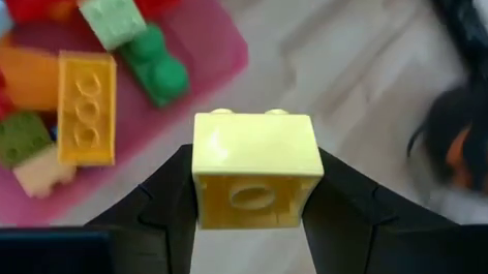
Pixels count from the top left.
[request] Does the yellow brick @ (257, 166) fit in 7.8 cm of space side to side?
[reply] yes
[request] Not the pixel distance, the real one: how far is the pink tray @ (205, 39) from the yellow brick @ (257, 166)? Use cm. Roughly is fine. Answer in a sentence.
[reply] A straight line from the pink tray @ (205, 39) to the yellow brick @ (257, 166) would be 20 cm long.
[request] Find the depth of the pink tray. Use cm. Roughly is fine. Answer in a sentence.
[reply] The distance from the camera to the pink tray is 27 cm.
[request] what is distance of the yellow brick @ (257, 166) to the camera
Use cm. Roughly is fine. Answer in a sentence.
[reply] The z-distance from the camera to the yellow brick @ (257, 166) is 8 cm.
